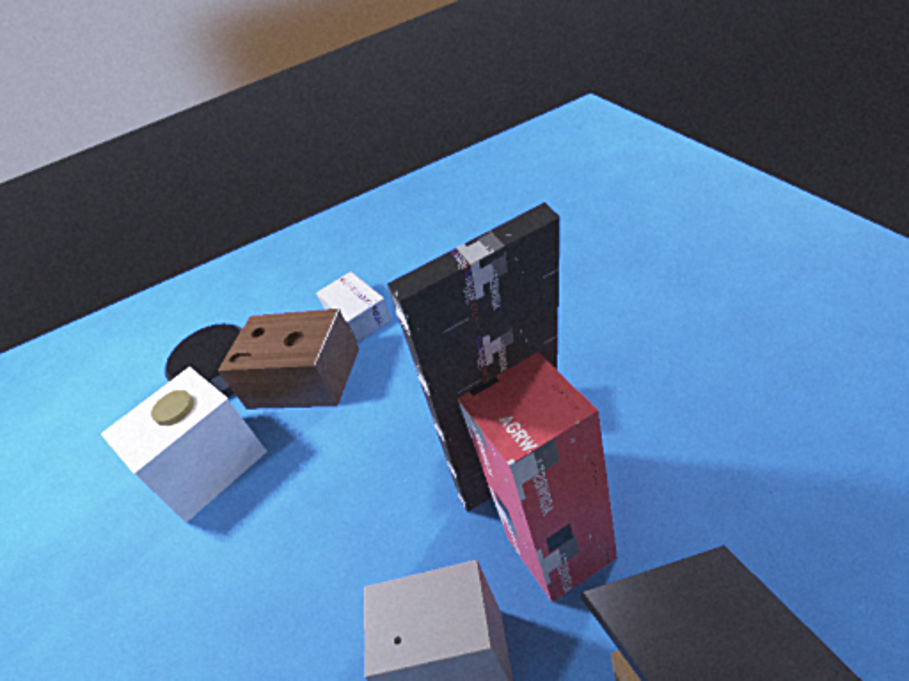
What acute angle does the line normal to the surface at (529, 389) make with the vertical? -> 0 degrees
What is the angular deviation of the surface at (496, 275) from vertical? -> 13 degrees
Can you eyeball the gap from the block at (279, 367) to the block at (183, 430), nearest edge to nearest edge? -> 1.6 centimeters
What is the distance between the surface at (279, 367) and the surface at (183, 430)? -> 9.1 centimeters
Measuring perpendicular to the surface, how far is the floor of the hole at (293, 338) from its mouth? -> 0.8 centimeters
